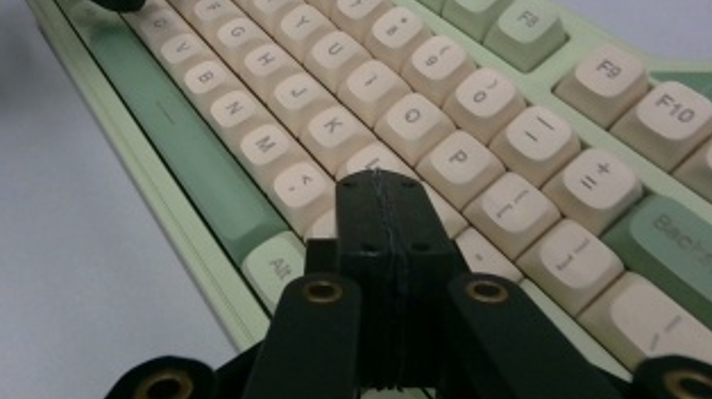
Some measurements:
How far should the jaws open to grab the long green spacebar at [243, 221]? In millimetres, please.
My estimate is 17 millimeters.
Which is nearest the camera out of the long green spacebar at [243, 221] and the keyboard at [332, 51]?
the long green spacebar
